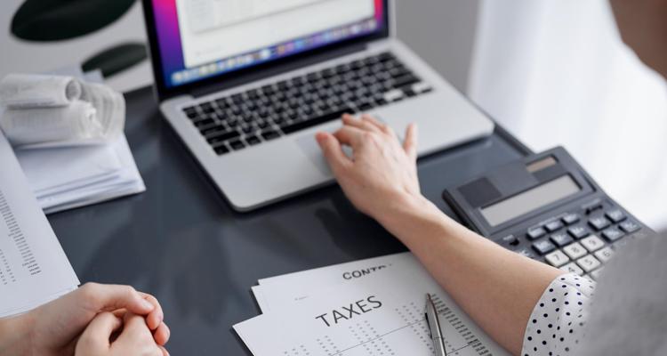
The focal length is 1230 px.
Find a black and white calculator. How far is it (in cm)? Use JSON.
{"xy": [546, 213], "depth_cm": 121.6}
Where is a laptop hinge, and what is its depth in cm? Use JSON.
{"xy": [279, 68], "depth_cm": 139.2}
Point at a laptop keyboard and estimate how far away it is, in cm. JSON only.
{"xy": [304, 102], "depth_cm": 135.6}
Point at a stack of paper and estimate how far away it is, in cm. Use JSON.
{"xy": [80, 174], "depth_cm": 124.0}
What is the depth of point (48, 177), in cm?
123.8
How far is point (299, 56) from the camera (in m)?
1.394
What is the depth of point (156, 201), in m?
1.259
